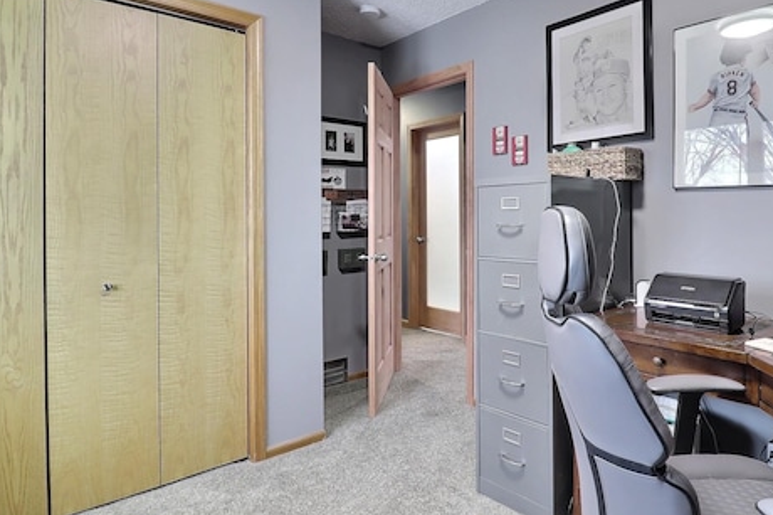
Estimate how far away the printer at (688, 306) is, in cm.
185.5
